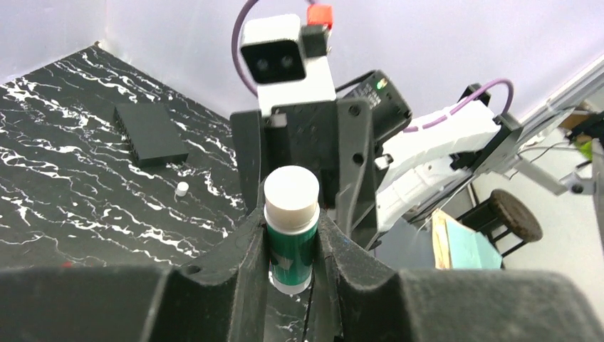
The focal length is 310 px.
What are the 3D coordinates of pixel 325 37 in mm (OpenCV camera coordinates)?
(20, -93, 209)

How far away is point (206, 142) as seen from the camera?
29.04 inches

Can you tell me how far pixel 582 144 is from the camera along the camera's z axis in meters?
2.44

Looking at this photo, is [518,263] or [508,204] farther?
[518,263]

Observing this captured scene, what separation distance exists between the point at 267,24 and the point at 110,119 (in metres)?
0.57

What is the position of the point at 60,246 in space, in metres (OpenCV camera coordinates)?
(-0.351, 0.107, 0.453)

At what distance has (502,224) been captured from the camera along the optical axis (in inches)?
68.37

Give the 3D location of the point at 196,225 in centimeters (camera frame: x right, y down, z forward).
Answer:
(-19.0, 9.8, 58.3)

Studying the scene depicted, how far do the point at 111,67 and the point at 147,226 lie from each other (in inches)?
17.82

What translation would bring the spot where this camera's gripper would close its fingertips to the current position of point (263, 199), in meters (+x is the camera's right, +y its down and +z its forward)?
(-0.019, -0.001, 0.048)

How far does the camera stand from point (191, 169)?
665 millimetres

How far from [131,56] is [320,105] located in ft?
2.60

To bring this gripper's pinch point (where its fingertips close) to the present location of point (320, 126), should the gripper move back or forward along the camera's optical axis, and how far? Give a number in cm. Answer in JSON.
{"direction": "forward", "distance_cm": 7.1}

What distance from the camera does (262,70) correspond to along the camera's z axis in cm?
22.3

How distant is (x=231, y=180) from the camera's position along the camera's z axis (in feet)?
2.30

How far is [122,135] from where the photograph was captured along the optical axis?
2.082ft

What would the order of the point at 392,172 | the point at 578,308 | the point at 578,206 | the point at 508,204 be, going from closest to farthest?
1. the point at 578,308
2. the point at 392,172
3. the point at 508,204
4. the point at 578,206

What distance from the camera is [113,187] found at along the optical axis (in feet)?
1.81

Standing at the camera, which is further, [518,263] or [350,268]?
[518,263]

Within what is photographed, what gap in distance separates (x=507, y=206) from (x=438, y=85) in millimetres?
1315

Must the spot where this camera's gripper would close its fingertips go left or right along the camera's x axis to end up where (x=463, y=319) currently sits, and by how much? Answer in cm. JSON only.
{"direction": "right", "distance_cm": 1.9}

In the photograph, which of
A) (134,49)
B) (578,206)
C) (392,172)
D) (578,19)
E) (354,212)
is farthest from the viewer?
(578,206)

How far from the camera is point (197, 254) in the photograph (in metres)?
0.55

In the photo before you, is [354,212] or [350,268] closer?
[350,268]

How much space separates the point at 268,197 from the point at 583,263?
2.76m

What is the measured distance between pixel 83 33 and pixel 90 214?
1.603 feet

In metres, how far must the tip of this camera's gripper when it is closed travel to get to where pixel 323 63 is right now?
0.12
